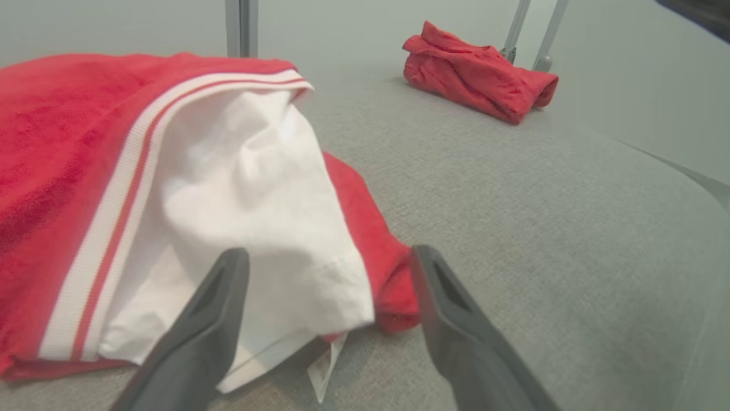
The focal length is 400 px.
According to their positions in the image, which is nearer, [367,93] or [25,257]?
[25,257]

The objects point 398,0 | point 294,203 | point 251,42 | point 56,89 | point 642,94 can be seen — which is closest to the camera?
point 294,203

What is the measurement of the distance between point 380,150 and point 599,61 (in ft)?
3.74

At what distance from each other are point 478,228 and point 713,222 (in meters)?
0.23

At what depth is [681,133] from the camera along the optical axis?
1089 millimetres

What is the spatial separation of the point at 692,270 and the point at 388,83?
1.135 feet

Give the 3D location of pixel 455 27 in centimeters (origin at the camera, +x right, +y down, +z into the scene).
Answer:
(25.1, -49.9, 119.2)

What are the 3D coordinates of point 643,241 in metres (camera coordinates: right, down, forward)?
(0.202, 0.027, 0.305)

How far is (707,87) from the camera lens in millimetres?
1025

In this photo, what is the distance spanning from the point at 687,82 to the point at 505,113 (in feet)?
3.03

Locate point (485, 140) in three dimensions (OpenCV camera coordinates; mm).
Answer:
(110, -58, 386)

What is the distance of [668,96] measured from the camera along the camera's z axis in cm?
109.1

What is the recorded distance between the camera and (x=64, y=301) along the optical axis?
0.13 m

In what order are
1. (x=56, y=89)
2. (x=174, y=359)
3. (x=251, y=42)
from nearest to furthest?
1. (x=174, y=359)
2. (x=56, y=89)
3. (x=251, y=42)

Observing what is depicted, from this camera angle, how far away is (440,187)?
0.978ft

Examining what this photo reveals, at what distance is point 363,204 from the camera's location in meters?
0.18

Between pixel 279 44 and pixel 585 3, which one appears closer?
pixel 279 44

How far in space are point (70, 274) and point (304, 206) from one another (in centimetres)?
8.8

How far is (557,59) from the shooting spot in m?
1.28

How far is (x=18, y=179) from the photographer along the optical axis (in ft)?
0.43

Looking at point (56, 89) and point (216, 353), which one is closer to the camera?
point (216, 353)

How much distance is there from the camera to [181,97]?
141mm

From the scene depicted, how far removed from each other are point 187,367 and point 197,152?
9.9 cm
